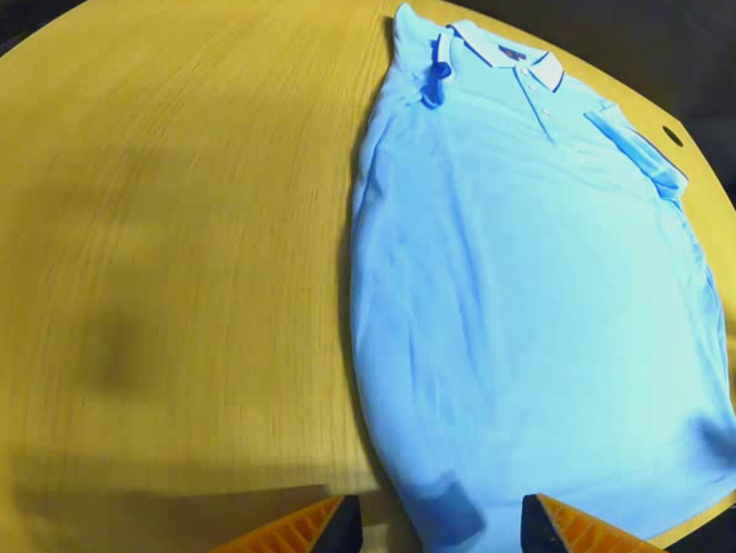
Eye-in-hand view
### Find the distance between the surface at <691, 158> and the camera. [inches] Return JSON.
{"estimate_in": 22.5}

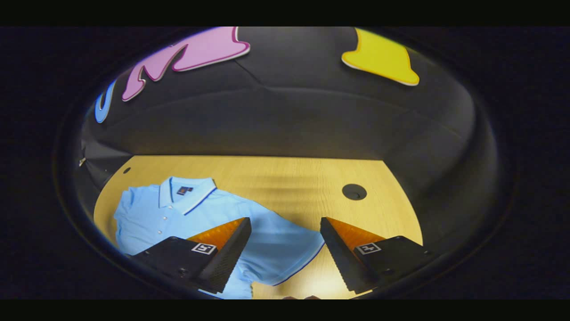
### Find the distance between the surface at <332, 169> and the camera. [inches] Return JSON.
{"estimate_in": 13.2}

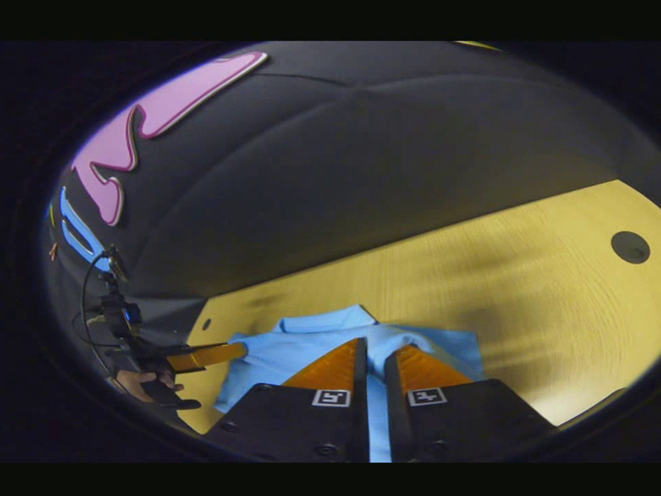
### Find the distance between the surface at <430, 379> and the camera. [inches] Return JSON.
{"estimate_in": 2.8}

